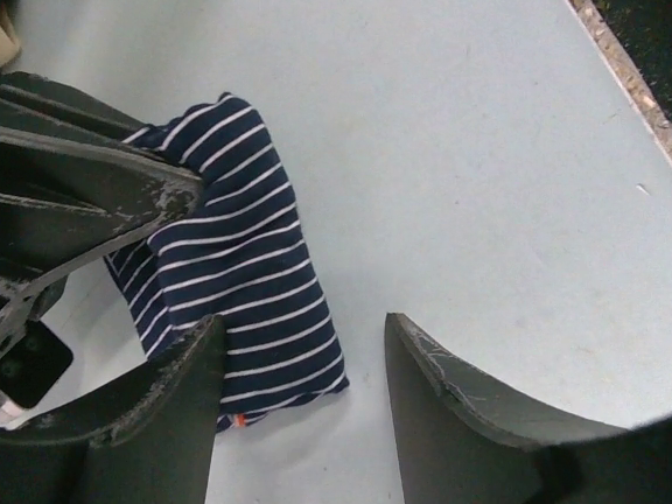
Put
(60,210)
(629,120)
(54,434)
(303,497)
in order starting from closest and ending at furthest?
(54,434), (629,120), (60,210), (303,497)

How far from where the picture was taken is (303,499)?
18.5 centimetres

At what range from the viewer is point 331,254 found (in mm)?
166

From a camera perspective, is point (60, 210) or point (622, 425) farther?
point (60, 210)

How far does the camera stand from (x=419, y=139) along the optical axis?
0.475ft

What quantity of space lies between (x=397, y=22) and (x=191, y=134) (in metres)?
0.068

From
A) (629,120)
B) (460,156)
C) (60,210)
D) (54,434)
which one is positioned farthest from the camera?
(60,210)

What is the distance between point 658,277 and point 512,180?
40 millimetres

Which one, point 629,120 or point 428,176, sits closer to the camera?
point 629,120

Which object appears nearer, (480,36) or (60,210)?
(480,36)

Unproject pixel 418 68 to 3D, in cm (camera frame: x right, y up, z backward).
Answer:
(2.3, 5.2, -14.3)

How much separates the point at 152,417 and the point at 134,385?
0.046 feet

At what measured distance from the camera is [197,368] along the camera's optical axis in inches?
4.19

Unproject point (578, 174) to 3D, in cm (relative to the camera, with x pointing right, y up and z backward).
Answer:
(5.8, 1.9, -12.3)

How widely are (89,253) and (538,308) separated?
0.464 ft

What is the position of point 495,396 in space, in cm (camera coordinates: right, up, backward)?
(2.7, -2.5, -8.6)

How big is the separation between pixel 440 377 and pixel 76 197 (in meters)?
0.128

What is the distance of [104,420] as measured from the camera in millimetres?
71

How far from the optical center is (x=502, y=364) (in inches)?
5.44

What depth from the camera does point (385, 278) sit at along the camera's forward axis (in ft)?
0.511

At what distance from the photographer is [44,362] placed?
0.782 ft

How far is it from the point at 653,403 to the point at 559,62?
8.3 centimetres

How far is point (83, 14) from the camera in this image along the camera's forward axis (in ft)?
0.764
